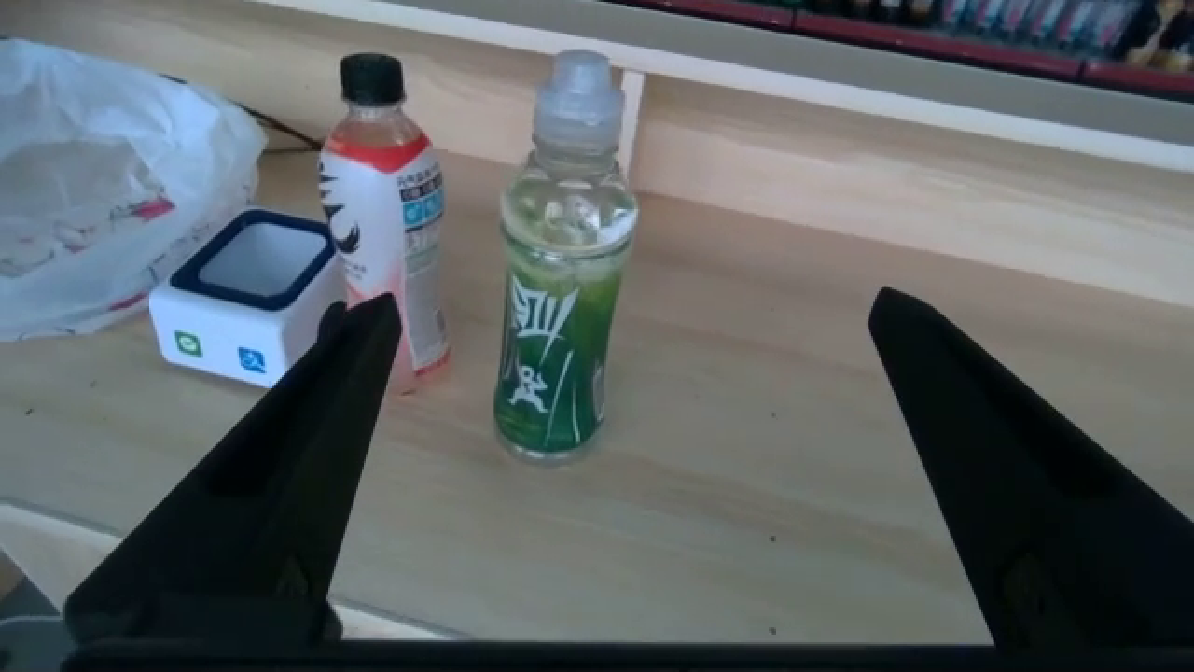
To fit around the green bottle, the fingers should spread 5.7 cm.
The depth of the green bottle is 29.0 cm.
